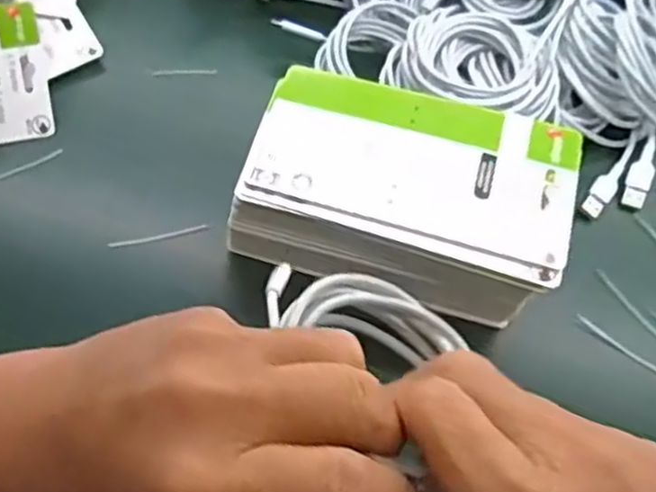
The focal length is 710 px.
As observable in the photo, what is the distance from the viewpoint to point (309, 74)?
0.460 m

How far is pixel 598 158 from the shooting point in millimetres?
535

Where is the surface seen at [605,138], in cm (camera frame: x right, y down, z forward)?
(18.5, -7.4, 54.1)

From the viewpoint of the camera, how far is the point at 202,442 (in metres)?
0.188

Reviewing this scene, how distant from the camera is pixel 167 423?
0.190 m

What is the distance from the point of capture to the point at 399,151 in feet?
1.425

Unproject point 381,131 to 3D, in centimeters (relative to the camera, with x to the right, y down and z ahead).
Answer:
(2.8, -6.9, 44.0)

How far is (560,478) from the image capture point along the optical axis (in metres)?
0.206

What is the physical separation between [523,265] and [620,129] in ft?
0.602

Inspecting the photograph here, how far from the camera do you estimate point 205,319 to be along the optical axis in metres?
0.222

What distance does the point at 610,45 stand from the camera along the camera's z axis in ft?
1.752

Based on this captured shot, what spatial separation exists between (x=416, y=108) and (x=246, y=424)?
306mm

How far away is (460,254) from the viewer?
0.417 meters

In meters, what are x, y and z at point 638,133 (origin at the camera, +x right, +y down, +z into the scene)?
(0.206, -0.078, 0.541)

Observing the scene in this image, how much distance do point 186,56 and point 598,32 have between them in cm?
31.8
